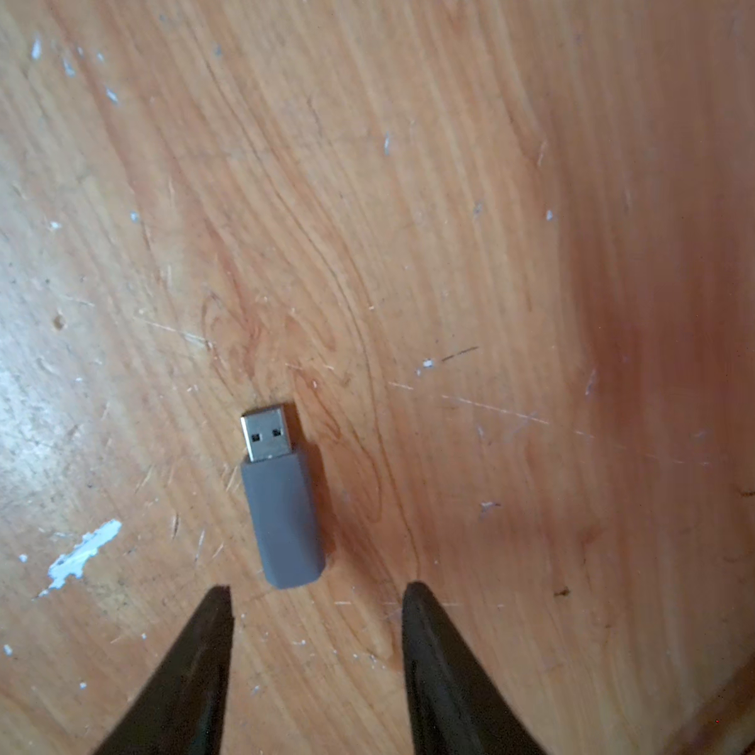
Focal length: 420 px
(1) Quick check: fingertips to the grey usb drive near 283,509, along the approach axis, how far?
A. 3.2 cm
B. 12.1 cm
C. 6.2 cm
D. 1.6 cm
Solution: A.
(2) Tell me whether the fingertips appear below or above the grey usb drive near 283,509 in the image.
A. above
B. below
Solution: B.
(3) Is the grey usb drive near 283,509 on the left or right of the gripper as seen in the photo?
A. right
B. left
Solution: B.
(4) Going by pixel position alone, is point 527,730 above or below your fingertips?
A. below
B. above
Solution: A.
